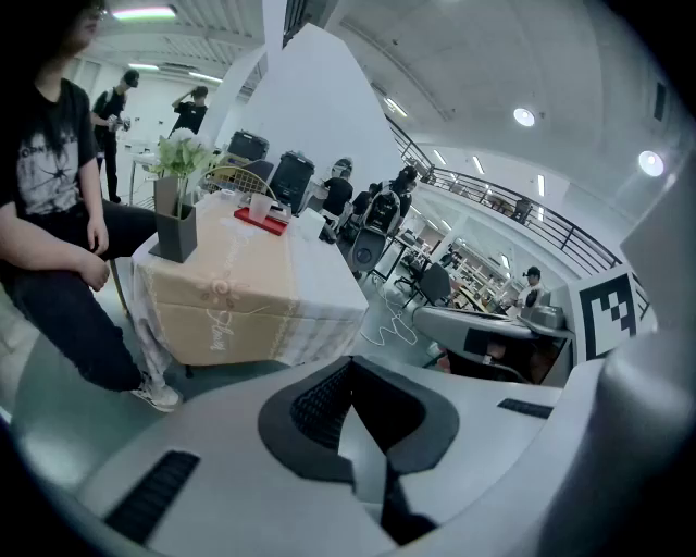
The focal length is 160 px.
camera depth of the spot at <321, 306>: 0.403 meters
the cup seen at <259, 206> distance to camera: 0.512 meters
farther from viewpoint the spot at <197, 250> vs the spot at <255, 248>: the spot at <255, 248>
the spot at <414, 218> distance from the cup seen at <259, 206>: 5.418 meters
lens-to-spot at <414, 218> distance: 5.021 meters
